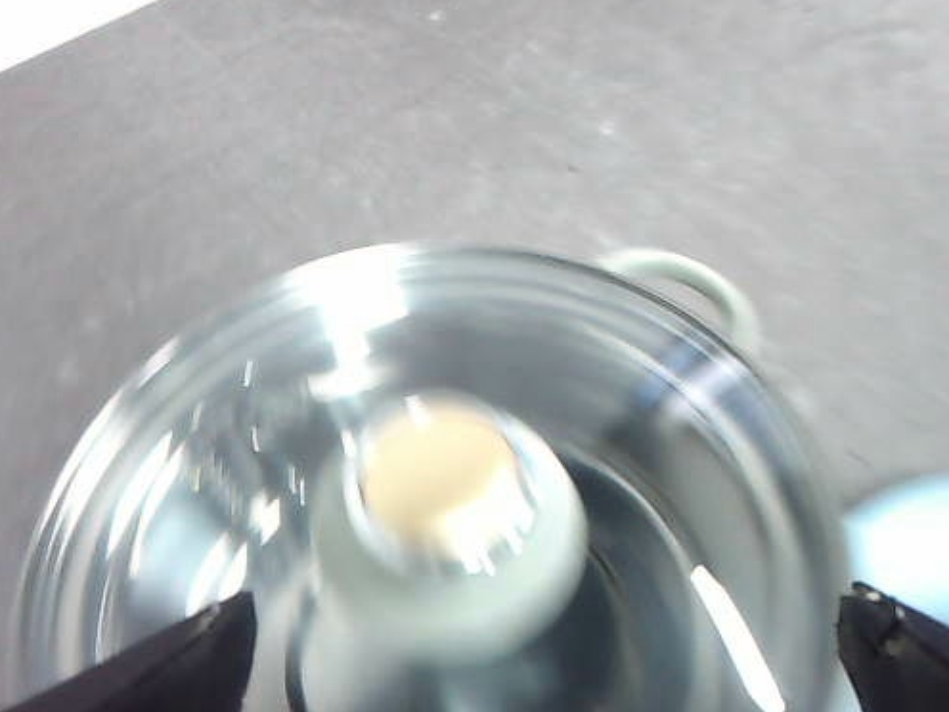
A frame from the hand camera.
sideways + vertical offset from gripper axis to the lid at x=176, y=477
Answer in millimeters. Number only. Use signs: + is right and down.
[-121, 38]

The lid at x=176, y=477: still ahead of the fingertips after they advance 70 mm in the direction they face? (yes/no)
Yes

